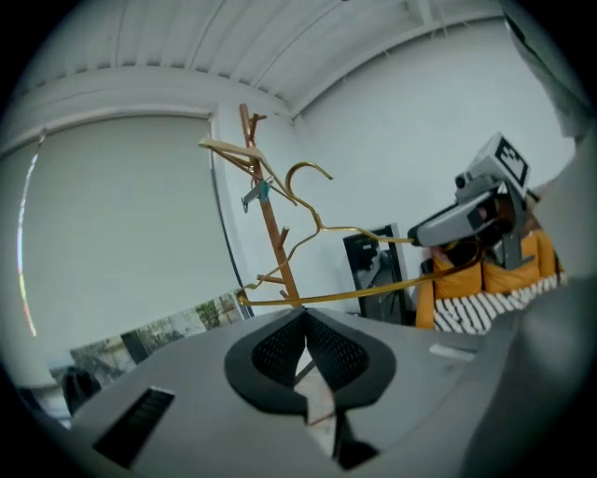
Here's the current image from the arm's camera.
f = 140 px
Query: Please give distance of the point at (188, 284) from the coat stand seen at (272, 234). A rough figure will do.
Result: 84 centimetres
Query: Tell me the distance from the camera to the coat stand seen at (272, 234). A rough figure will do.
Result: 43 centimetres
Query: Depth of the point at (192, 284) from the viewer? A rough figure will do.
Result: 81 centimetres
